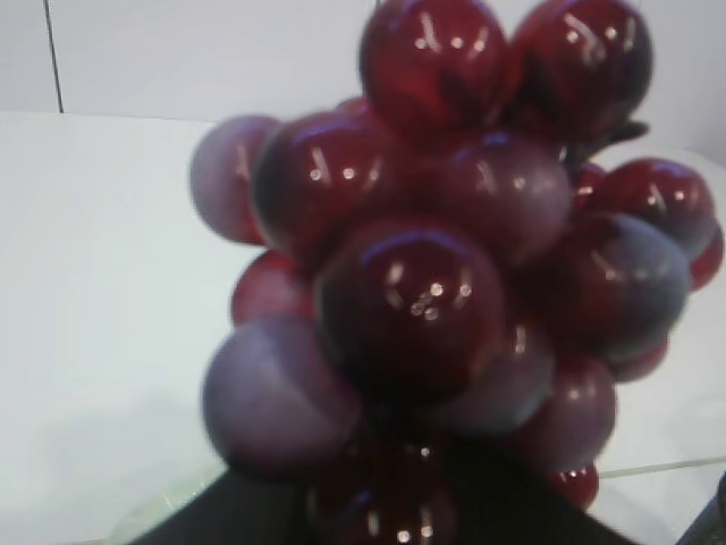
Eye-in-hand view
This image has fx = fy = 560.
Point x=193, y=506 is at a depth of 7.0 cm.
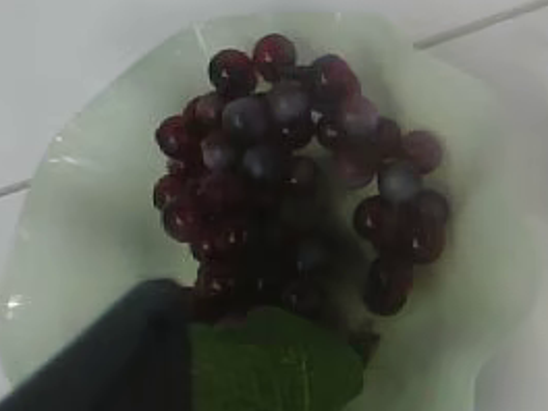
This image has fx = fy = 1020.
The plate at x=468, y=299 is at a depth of 40.4 cm.
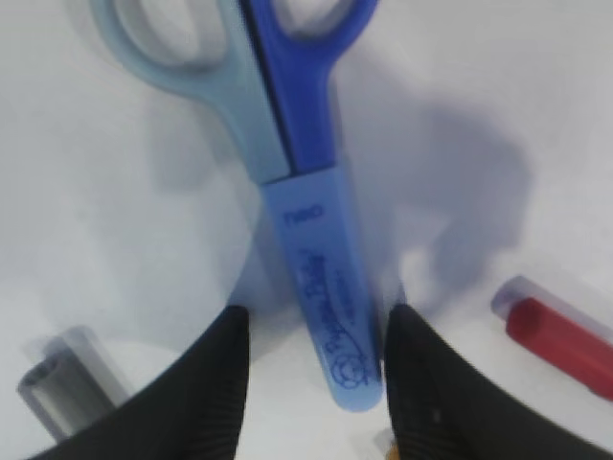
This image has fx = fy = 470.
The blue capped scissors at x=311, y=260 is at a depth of 10.6 cm.
